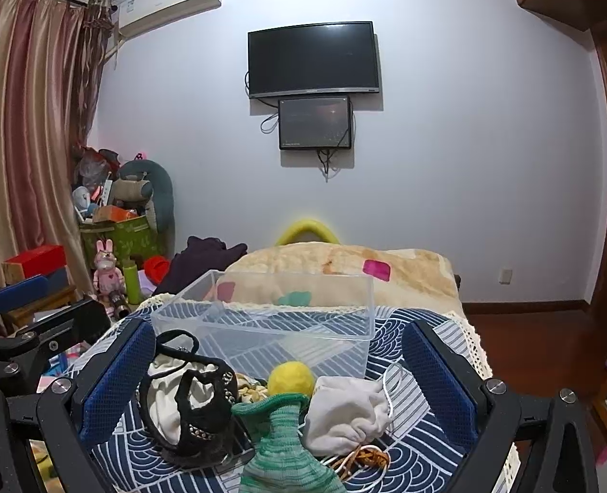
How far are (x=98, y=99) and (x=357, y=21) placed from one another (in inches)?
77.09

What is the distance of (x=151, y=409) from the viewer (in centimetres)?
21.5

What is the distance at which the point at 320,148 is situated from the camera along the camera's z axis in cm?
152.3

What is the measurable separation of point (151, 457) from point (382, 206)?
158.1 cm

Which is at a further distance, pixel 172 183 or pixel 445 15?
pixel 172 183

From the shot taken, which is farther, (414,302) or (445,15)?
(445,15)

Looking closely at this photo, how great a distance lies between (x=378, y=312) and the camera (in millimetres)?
443

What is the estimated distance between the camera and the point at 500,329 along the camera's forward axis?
1.487 metres

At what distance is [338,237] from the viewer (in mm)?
1708

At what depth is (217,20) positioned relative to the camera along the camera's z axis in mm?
1435

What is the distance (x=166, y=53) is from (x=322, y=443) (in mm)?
2193

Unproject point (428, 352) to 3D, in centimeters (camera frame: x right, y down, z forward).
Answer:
(4.6, 3.8, 9.6)

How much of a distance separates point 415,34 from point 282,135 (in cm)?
99.9

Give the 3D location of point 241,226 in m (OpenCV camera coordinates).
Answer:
(-0.379, -0.121, 1.797)

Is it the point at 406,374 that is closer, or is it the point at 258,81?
the point at 406,374

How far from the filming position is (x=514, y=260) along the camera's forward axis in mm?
1529

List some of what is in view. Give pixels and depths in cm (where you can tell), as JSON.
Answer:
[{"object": "blue patterned cloth", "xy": [411, 456], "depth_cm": 19.4}, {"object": "brown cord", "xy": [368, 456]}, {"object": "folded beige blanket", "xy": [343, 268]}, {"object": "black-and-white bag", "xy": [188, 408], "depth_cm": 19.3}, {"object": "clear plastic bin", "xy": [266, 321]}, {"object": "white cloth pouch", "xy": [348, 413], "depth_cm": 20.6}]

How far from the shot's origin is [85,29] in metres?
1.288
